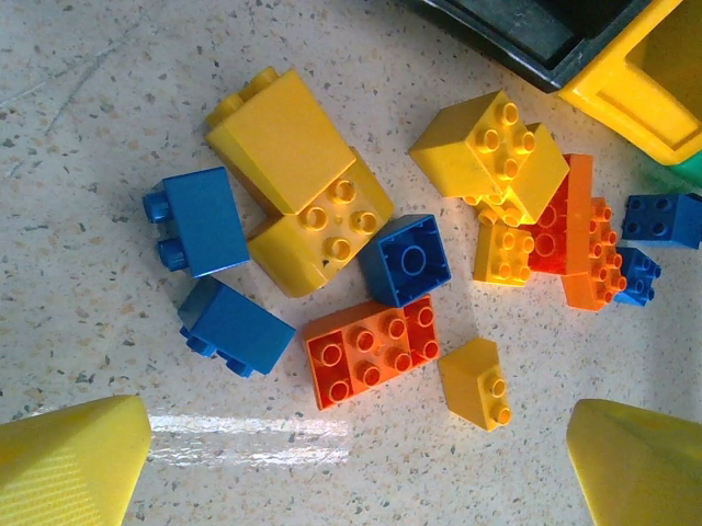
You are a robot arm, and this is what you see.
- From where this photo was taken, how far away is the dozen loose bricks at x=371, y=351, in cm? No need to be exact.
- 18cm
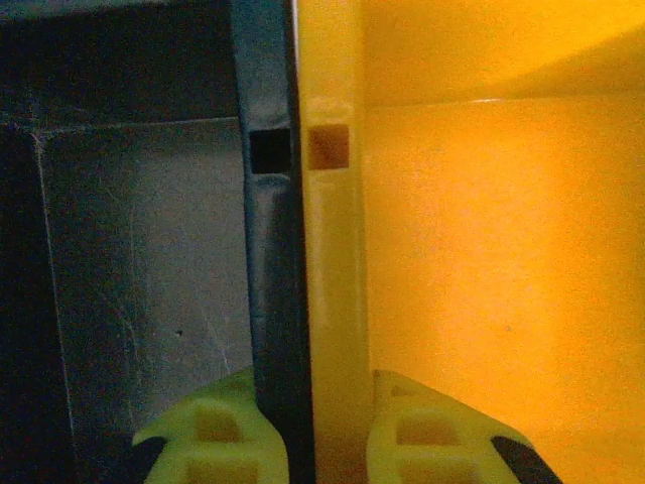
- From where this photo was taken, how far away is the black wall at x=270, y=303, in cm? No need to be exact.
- 6cm
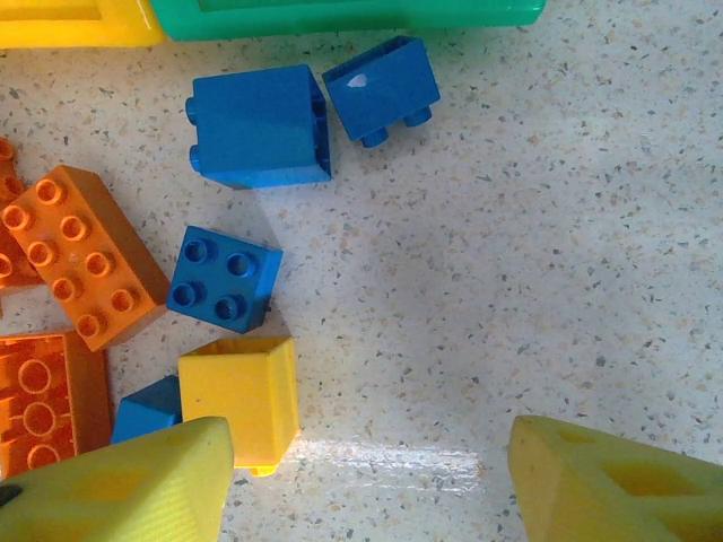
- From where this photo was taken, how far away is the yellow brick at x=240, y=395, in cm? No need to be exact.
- 14cm
